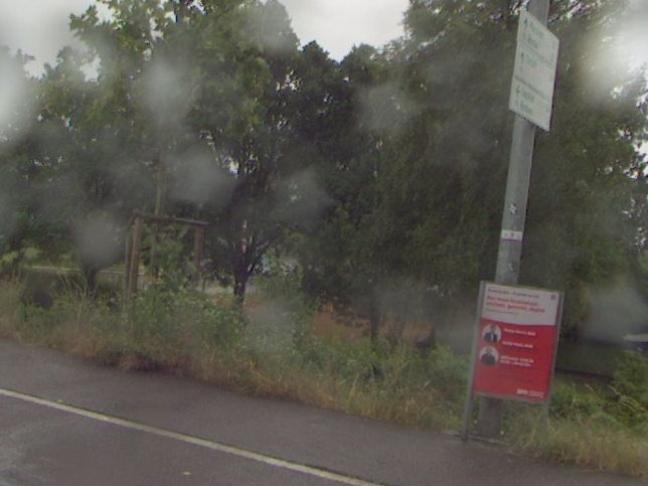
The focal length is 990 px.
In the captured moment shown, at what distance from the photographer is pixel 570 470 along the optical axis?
762 cm

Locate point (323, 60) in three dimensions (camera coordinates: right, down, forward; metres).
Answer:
(-0.09, -7.02, 40.14)

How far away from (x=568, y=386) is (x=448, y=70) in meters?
29.6

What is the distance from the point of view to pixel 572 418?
31.4 ft

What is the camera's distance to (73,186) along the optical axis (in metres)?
41.5

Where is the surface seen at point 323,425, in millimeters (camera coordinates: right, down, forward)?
(-13, 1419, 8054)

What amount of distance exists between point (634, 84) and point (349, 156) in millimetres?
11524

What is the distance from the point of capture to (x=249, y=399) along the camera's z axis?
8.66m

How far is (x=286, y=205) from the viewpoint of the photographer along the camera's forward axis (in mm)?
40060

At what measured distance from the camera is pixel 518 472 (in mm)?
7410

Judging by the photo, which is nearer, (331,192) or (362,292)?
(362,292)

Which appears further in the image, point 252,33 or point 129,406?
point 252,33

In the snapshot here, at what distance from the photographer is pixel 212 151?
37.2m

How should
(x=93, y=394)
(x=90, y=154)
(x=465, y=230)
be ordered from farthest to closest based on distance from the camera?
(x=90, y=154) > (x=465, y=230) > (x=93, y=394)

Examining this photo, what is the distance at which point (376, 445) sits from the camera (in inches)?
300

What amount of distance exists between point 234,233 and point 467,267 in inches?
495

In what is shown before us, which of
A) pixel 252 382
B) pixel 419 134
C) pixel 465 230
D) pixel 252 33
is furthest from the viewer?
pixel 465 230

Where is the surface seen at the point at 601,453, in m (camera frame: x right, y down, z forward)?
(2.08, 1.54, 7.81)

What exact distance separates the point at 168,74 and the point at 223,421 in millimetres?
4447

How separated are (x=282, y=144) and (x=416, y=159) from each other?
25.0 ft

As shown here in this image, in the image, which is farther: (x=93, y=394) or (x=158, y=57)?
(x=158, y=57)

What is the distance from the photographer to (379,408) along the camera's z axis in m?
8.71

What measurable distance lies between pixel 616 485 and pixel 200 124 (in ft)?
19.3
